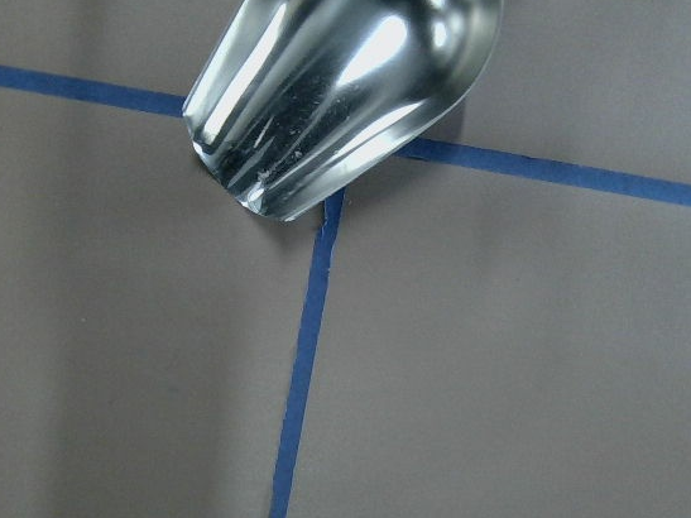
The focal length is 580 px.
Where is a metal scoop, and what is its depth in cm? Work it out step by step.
Position in the image: (335, 94)
Opposite edges: (185, 102), (459, 102)
Size in pixels = 459 - 185 = 274 px
Real size ~ 12.7 cm
Depth = focal length * real size / size in pixels = 580 * 12.7 / 274 = 26.9 cm
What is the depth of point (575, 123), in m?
0.282
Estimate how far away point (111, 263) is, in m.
0.294
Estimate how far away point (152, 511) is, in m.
0.309
